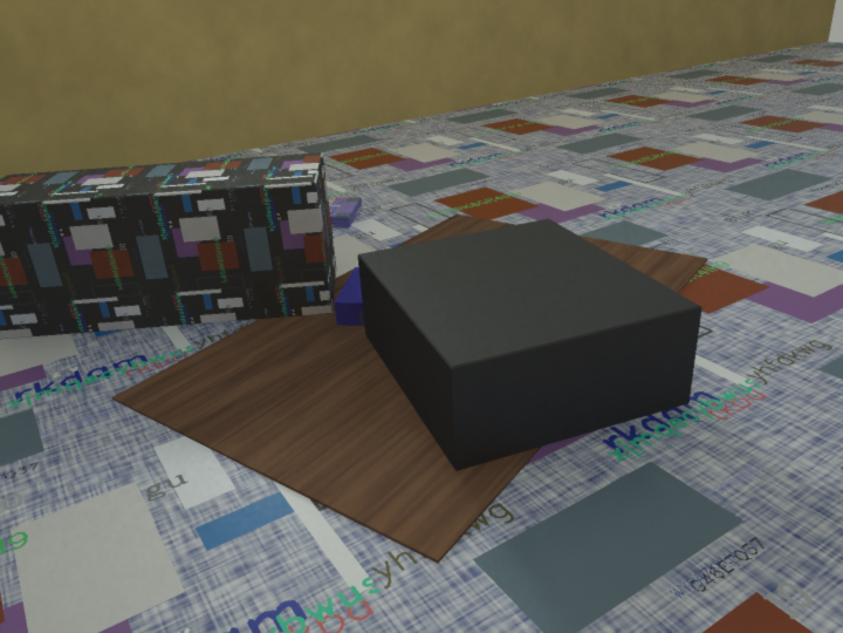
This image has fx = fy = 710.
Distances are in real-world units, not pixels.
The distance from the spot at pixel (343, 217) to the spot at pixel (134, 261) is 0.220 m.
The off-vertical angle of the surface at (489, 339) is 90 degrees.
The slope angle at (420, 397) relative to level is 90 degrees.
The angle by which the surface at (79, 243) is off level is 90 degrees.
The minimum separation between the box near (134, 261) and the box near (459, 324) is 0.044 m.
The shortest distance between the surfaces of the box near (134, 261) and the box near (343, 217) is 0.099 m.
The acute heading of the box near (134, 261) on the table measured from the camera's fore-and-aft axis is 88 degrees.
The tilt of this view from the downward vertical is 63 degrees.
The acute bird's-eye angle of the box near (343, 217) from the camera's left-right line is 82 degrees.
